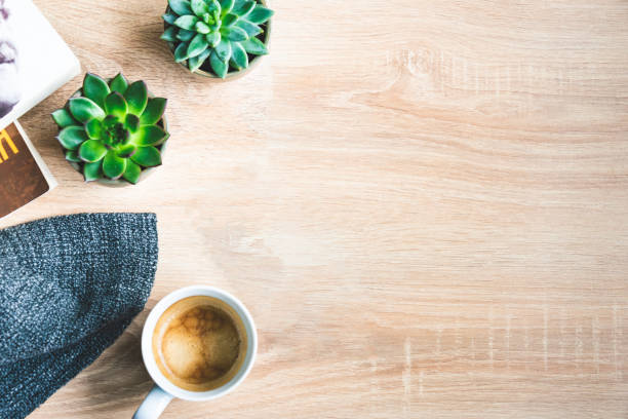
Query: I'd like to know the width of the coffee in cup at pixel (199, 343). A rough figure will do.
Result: The coffee in cup at pixel (199, 343): about 7 centimetres.
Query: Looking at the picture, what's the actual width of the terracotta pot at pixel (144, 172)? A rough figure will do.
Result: Approximately 8 centimetres.
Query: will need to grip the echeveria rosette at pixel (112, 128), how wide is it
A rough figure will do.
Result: Maybe 8 centimetres.
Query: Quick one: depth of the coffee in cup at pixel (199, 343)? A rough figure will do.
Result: Somewhere near 66 centimetres.
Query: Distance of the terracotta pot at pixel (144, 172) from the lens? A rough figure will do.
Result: 61 centimetres from the camera.
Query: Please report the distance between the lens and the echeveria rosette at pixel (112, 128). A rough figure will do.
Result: Approximately 60 centimetres.
